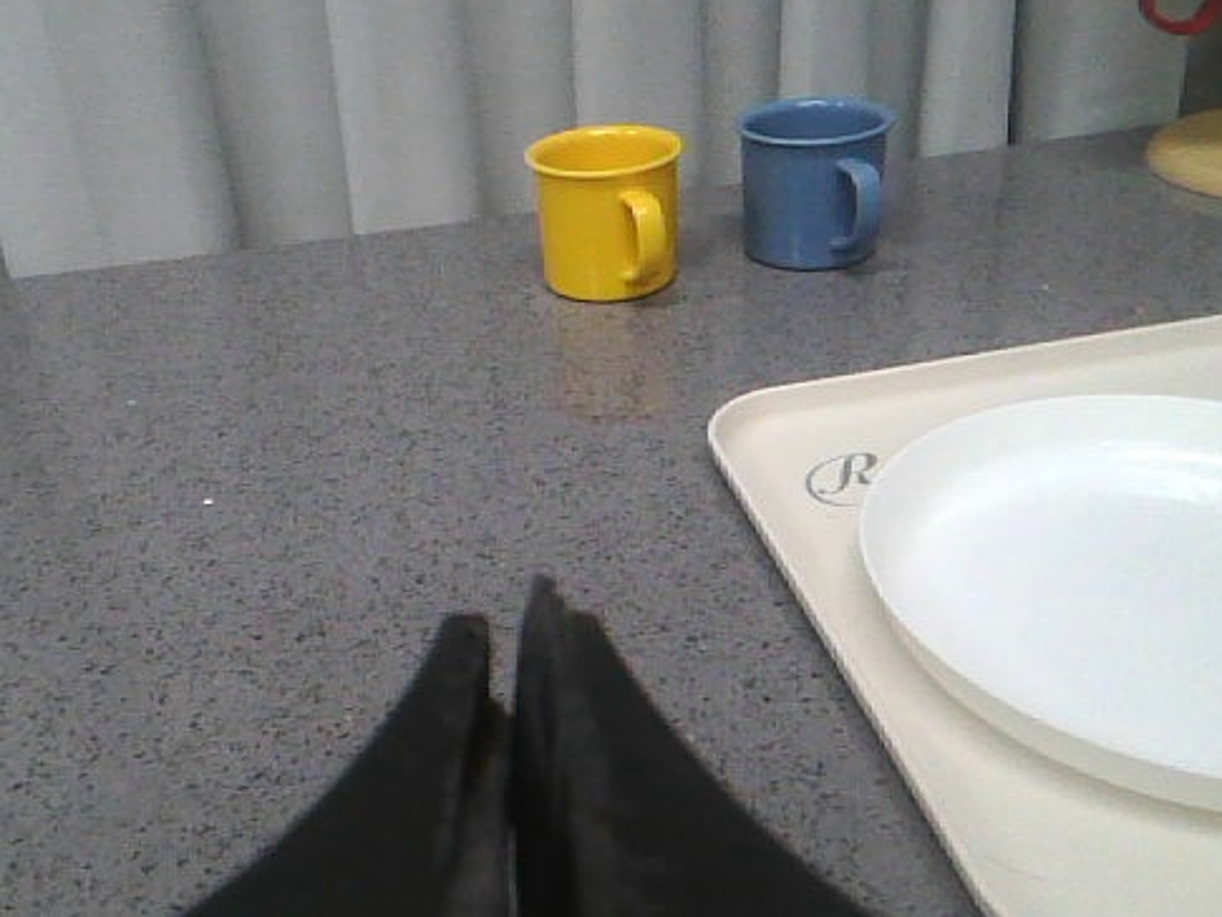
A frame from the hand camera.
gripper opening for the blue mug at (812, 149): 7.0 cm
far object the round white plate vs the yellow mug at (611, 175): The yellow mug
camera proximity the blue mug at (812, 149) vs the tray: The tray
